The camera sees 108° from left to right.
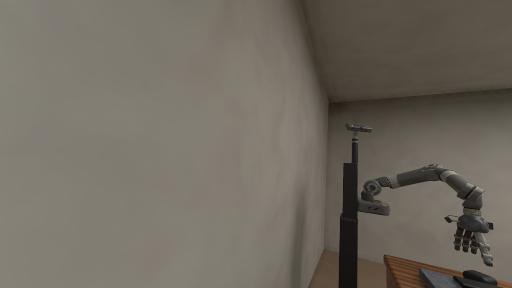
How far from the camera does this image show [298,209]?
1.665 m

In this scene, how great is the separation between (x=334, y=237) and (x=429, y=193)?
158.2 cm

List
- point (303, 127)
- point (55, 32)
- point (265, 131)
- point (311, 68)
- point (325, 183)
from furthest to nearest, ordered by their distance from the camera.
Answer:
point (325, 183)
point (311, 68)
point (303, 127)
point (265, 131)
point (55, 32)

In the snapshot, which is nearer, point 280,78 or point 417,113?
point 280,78

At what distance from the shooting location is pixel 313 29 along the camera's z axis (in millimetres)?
1929

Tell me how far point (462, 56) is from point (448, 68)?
9.62 inches

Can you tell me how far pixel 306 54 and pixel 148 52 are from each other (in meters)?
1.775

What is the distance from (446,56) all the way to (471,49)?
0.187 m

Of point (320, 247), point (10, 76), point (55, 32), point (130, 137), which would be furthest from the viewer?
point (320, 247)

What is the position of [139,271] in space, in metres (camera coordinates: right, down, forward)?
(-0.255, 0.279, 0.412)

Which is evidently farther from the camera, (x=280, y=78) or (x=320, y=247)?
(x=320, y=247)

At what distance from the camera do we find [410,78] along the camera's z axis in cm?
263.0

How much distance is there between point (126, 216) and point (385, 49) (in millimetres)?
2728

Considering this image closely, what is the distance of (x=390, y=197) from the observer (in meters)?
3.012

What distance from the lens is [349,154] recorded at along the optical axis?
3387 millimetres

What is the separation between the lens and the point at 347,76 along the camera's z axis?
8.948 ft

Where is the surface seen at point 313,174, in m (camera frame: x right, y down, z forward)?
(0.708, 0.375, 2.311)

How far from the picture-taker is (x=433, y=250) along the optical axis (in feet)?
8.804

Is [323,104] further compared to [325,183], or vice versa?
[325,183]

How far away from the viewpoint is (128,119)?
15.26 inches

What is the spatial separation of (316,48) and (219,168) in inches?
84.00

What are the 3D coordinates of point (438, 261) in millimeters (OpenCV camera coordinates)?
(2567, 1653, 2641)

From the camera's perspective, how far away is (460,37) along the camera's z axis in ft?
6.092
